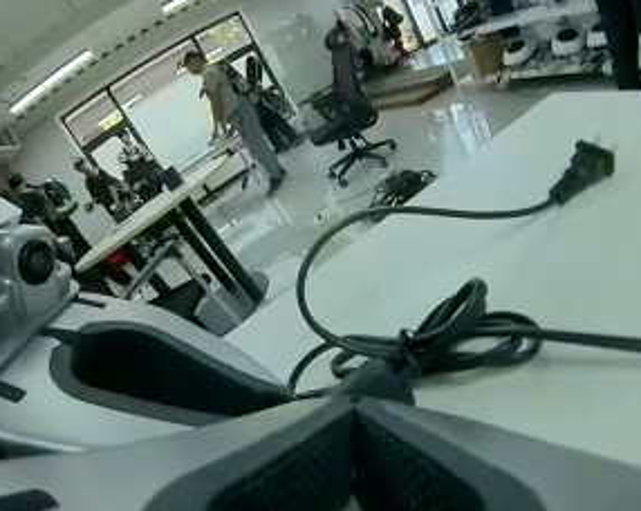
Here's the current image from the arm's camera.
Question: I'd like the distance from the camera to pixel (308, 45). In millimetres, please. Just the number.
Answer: 4315

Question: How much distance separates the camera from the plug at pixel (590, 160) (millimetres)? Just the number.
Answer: 156

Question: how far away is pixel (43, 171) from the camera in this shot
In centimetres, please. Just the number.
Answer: 416

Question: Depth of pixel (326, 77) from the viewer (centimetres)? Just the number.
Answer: 449

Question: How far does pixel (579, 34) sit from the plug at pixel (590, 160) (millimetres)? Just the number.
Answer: 2709

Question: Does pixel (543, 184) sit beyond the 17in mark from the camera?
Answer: no

